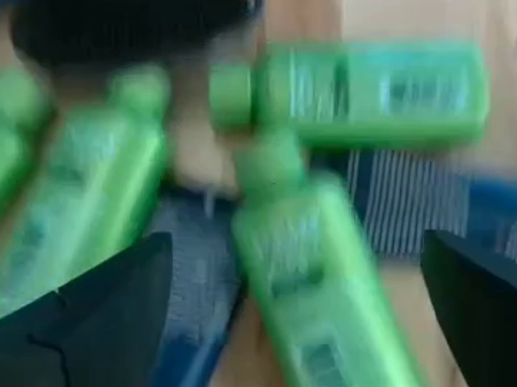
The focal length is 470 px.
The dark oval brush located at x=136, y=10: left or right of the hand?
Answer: Aligning the TCP with the dark oval brush located at x=136, y=10 requires a shift to the left.
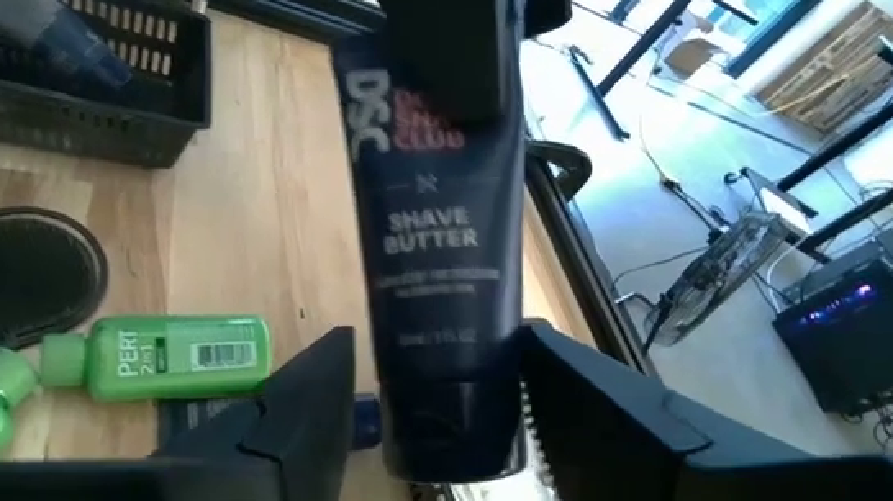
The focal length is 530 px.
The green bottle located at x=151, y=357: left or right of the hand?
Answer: Aligning the TCP with the green bottle located at x=151, y=357 requires a shift to the left.
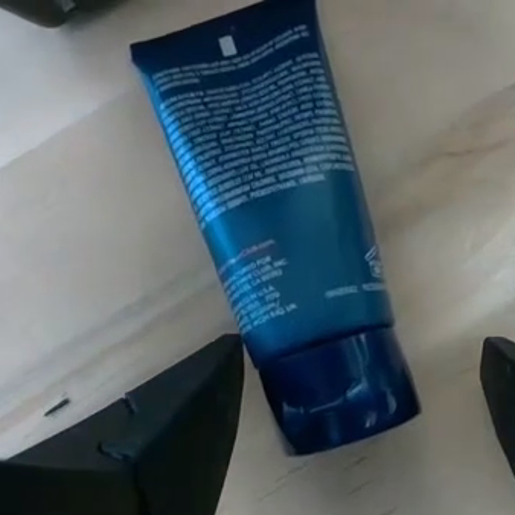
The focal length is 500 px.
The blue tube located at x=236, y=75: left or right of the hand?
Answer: Aligning the TCP with the blue tube located at x=236, y=75 requires a shift to the left.
